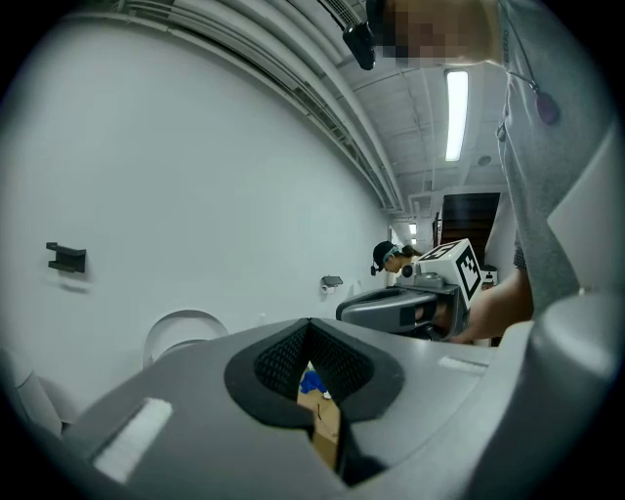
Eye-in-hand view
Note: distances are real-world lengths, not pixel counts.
Measure the straight-line distance from the point at (x=318, y=125) to the point at (x=332, y=277). Tell me briefly.
Roughly 1.54 metres.

What distance is there between the point at (x=431, y=209) and the point at (x=226, y=179)? Tell me briefly.
Roughly 4.16 metres in a straight line.

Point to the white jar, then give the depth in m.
I can't spot any white jar.

